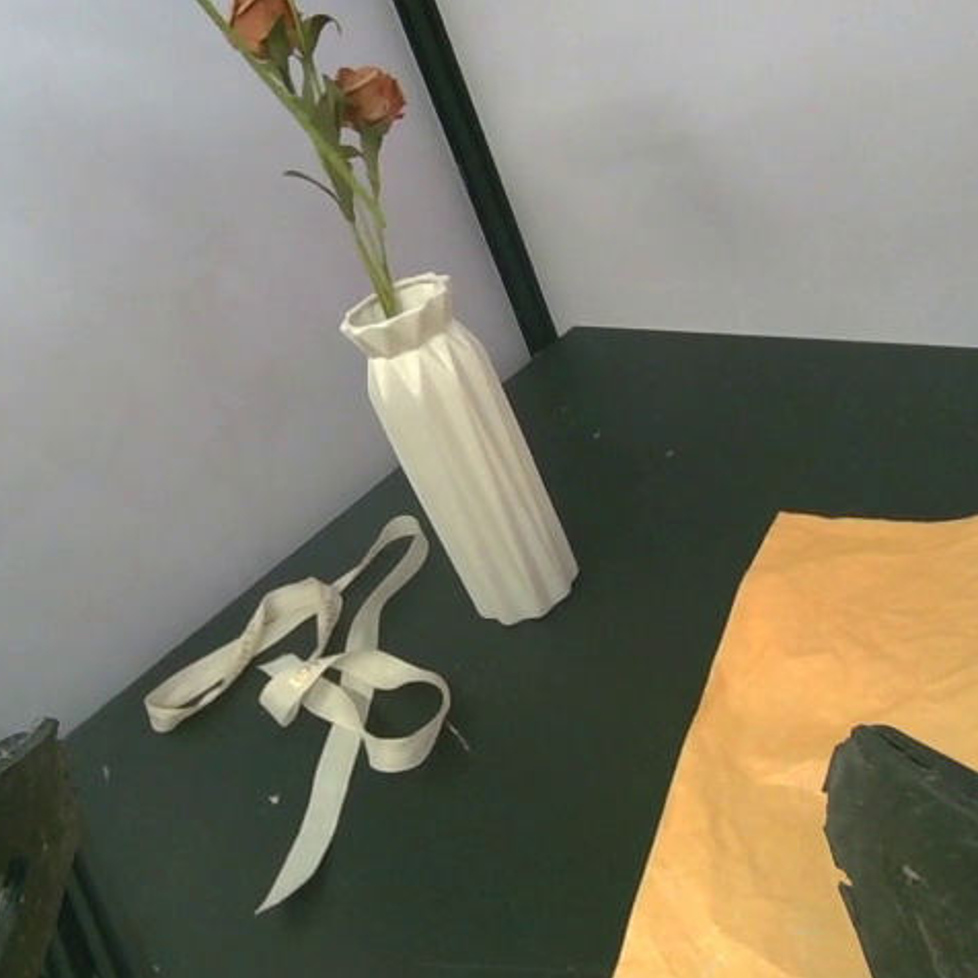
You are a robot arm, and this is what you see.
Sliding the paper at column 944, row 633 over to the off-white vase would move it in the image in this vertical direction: up.
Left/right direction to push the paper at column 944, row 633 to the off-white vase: left.
